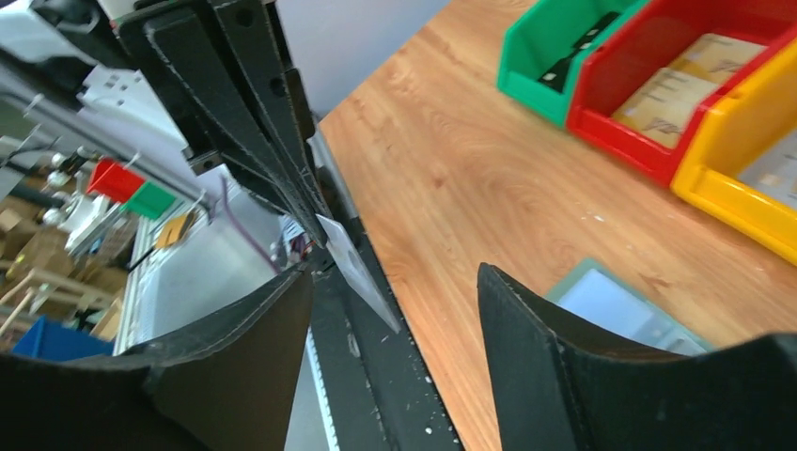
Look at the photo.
> Looking down the gripper's axis, how far ahead of the tips is the yellow bin at column 751, row 119 in cm? A rough figure will do. Leave out the unit.
15
> Should the end effector go left or right so it's aligned with the yellow bin at column 751, row 119?
right
